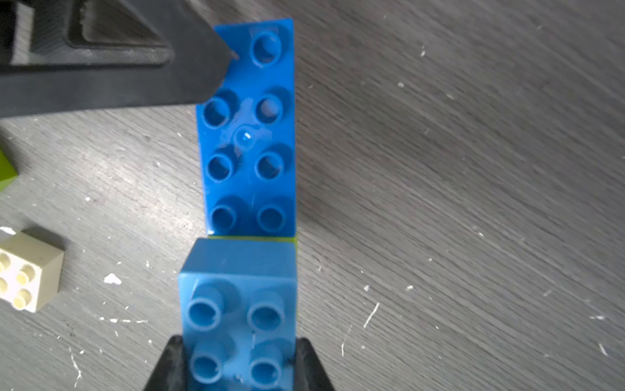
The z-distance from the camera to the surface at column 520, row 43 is 14 centimeters.
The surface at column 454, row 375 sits 19 centimeters from the camera.
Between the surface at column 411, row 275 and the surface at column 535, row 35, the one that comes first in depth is the surface at column 535, row 35.
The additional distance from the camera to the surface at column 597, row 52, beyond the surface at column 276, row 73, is 6 centimeters.
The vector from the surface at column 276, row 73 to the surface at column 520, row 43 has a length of 11 centimeters.
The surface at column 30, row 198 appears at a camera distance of 16 centimeters.
